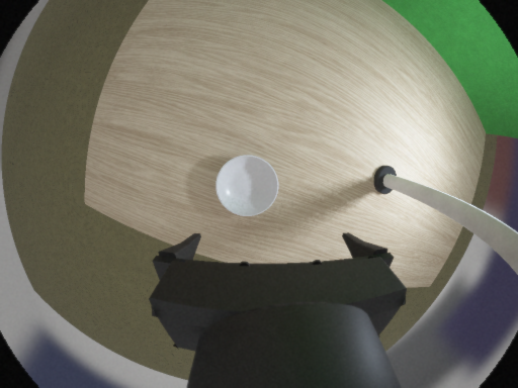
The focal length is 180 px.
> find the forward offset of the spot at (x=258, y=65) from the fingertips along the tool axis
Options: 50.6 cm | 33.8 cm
33.8 cm
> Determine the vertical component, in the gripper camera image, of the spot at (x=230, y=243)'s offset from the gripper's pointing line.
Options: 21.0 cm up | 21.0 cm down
21.0 cm down
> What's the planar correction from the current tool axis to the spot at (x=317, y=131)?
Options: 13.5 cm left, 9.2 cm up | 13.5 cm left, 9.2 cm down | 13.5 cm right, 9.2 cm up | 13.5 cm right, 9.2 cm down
13.5 cm right, 9.2 cm up
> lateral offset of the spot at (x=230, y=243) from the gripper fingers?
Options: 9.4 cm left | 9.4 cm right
9.4 cm left
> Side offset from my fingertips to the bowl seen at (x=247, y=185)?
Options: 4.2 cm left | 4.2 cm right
4.2 cm left
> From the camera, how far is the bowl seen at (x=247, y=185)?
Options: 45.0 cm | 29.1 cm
45.0 cm
